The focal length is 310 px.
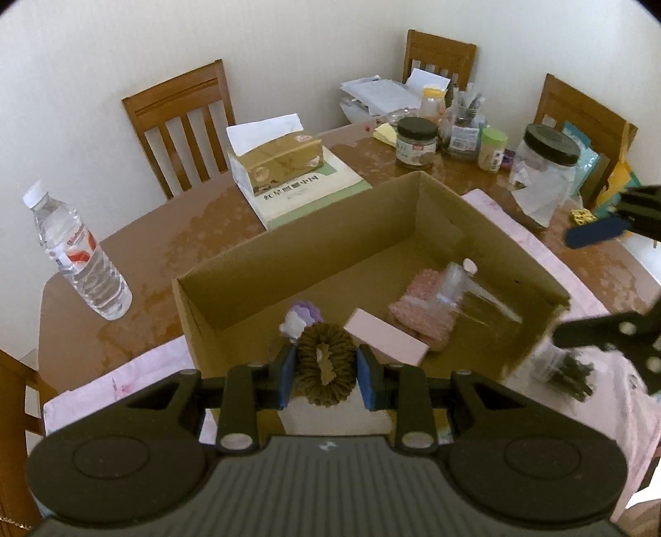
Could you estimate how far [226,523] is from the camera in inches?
1.37

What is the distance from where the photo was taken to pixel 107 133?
814 mm

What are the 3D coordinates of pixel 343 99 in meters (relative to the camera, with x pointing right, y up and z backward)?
(0.071, 0.770, -1.169)

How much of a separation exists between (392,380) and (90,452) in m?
0.099

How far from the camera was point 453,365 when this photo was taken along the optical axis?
0.291 metres

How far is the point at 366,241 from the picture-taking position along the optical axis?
363 mm

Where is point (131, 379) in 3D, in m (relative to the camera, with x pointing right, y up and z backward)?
(-0.235, -0.122, -0.300)

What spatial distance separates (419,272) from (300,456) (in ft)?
1.124

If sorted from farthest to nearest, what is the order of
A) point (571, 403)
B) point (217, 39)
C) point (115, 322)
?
1. point (217, 39)
2. point (115, 322)
3. point (571, 403)

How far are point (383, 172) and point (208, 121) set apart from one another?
32.43 inches

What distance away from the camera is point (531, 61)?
0.729 metres

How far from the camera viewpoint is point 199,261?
1.379ft

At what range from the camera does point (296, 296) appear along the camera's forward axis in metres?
0.361

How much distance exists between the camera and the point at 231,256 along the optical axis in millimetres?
276

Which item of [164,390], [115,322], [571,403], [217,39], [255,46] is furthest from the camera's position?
[255,46]

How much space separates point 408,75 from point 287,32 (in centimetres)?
63.4

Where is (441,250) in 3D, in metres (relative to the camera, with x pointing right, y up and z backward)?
(0.142, 0.034, -0.366)

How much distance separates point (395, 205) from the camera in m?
0.344

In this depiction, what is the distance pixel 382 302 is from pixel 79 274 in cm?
37.6

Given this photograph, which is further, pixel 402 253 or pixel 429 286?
pixel 402 253

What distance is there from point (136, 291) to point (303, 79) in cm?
112.3

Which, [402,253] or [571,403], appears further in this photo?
[402,253]

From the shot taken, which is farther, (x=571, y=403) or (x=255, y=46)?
(x=255, y=46)
